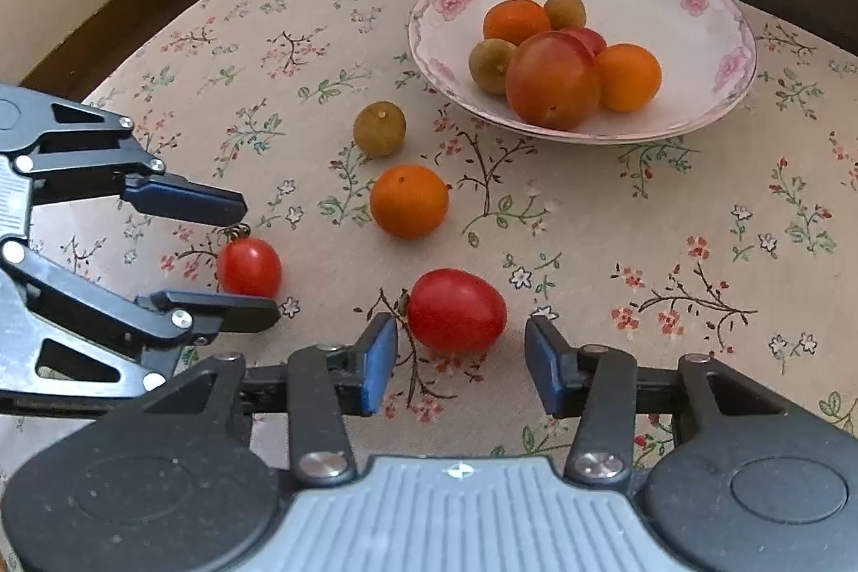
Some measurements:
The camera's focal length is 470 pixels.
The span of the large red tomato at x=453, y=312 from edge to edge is 0.031 meters.
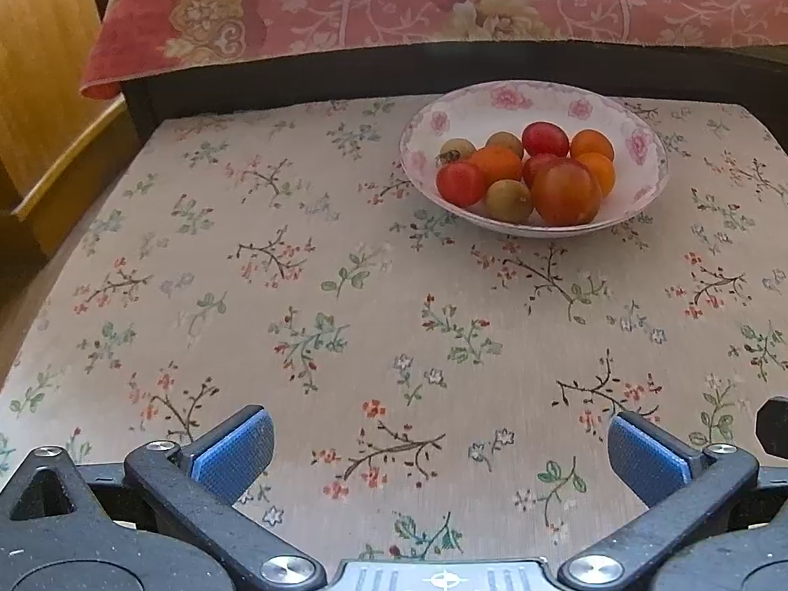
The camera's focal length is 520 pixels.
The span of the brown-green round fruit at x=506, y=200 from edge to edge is 0.027 meters.
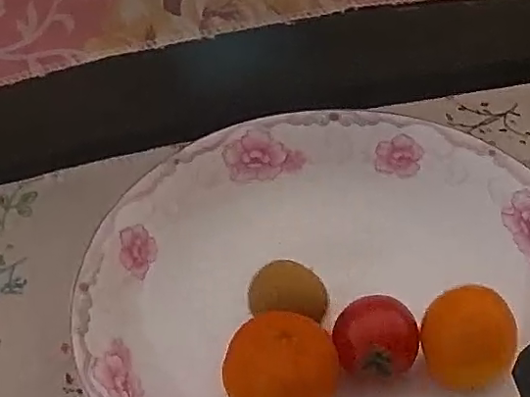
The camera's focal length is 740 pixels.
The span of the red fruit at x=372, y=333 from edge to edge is 0.028 meters.
